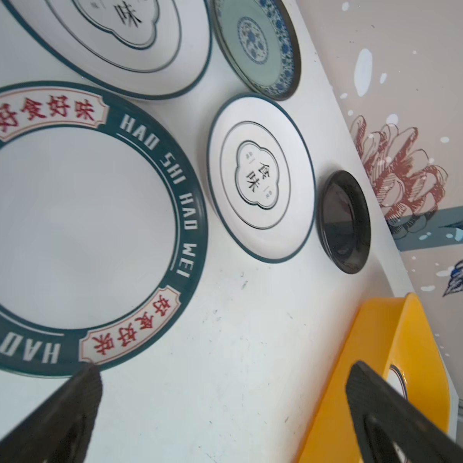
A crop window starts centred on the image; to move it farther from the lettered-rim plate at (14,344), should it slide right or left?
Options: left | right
right
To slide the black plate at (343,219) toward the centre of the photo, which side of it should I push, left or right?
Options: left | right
right
